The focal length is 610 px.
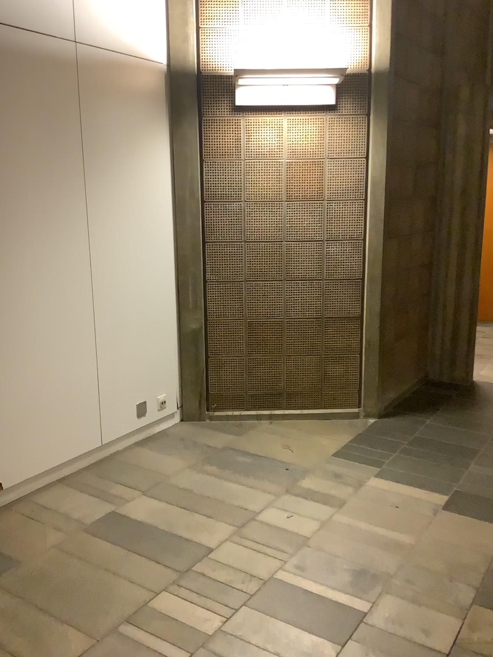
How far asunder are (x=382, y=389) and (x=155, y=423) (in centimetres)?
158

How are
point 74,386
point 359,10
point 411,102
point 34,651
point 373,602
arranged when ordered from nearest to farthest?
point 34,651, point 373,602, point 74,386, point 359,10, point 411,102

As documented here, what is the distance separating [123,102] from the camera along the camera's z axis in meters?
3.35

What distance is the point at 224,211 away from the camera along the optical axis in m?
3.84

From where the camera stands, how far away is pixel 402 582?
2.38 m

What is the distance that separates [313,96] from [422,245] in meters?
1.72

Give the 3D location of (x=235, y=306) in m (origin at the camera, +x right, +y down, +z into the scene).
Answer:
(-0.07, -0.15, 3.97)

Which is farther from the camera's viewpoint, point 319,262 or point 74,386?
point 319,262

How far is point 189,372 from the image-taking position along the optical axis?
13.3ft

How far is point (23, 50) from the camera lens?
2789 mm

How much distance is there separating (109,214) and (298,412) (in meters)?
1.80

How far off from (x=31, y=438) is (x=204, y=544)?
1.07m

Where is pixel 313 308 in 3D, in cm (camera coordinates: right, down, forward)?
(44, -13, 398)

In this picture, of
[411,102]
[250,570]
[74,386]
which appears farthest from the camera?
[411,102]

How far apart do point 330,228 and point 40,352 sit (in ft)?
6.28

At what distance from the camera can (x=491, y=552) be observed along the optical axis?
258cm

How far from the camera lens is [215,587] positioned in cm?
235

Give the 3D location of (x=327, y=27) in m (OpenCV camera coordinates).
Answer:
(0.48, -1.79, 3.60)

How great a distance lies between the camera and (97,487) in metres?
3.17

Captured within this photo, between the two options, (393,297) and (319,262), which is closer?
(319,262)

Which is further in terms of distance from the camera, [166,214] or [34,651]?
[166,214]

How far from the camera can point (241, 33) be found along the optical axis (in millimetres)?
3614

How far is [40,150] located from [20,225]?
0.38m
